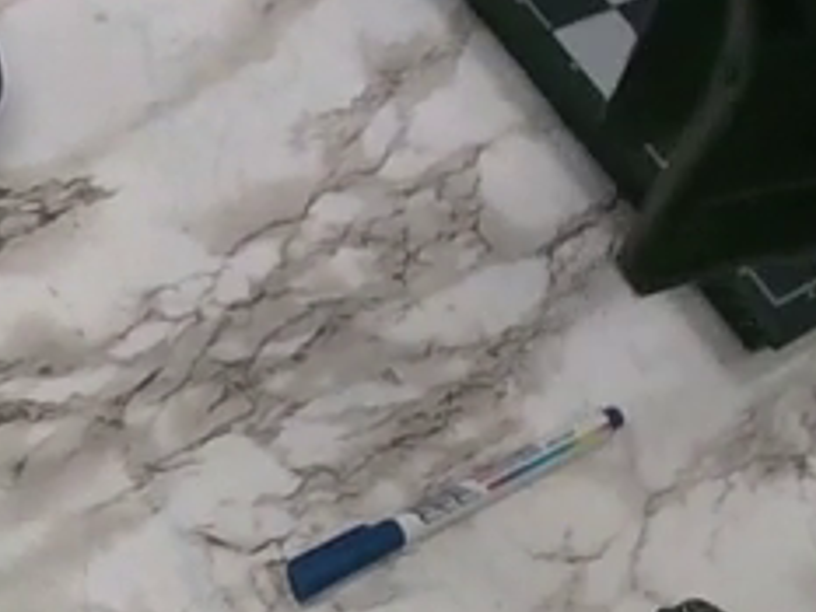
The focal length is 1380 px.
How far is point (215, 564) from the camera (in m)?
0.43
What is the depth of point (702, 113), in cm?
32.7
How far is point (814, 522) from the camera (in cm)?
49.7
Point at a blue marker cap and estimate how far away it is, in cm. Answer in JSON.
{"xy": [365, 543], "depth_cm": 43.5}
